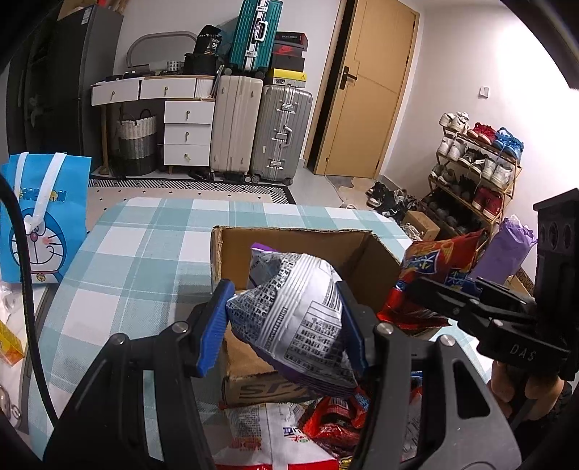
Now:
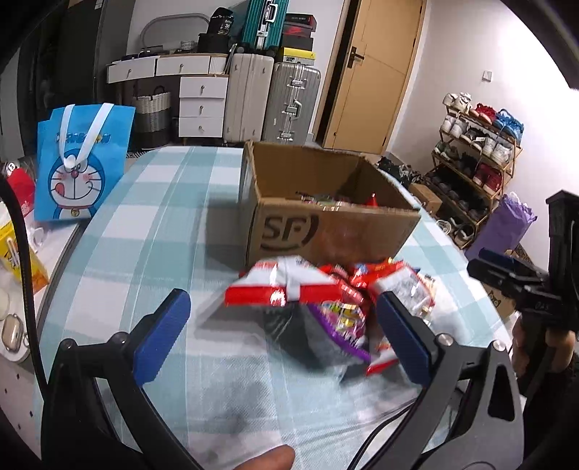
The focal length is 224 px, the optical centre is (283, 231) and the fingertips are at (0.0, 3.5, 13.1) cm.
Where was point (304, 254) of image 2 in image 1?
[296, 397]
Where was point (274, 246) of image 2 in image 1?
[256, 396]
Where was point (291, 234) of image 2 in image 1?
[279, 389]
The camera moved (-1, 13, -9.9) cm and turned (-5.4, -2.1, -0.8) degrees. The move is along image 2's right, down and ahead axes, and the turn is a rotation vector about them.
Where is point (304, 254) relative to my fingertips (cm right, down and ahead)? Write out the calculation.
In image 1: (296, 397)
Lens distortion: too large to triangulate
Depth ≈ 30.9 cm
Right of the camera = (x - centre x) * depth / focal length = (304 - 283) * 30.9 / 224 = 2.9 cm
Down from the camera = (y - centre y) * depth / focal length = (254 - 231) * 30.9 / 224 = 3.2 cm
From the fingertips = (right, down, depth) - fingertips = (2.9, 3.2, 30.9) - (0.0, 3.5, 13.1) = (2.9, -0.3, 17.8) cm
Between the fingers? no
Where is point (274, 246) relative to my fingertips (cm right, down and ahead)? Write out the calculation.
In image 1: (256, 396)
Lens distortion: too large to triangulate
Depth ≈ 29.4 cm
Right of the camera = (x - centre x) * depth / focal length = (274 - 283) * 29.4 / 224 = -1.2 cm
Down from the camera = (y - centre y) * depth / focal length = (246 - 231) * 29.4 / 224 = 2.0 cm
From the fingertips = (right, down, depth) - fingertips = (-1.2, 2.0, 29.4) - (0.0, 3.5, 13.1) = (-1.2, -1.5, 16.3) cm
Between the fingers? no
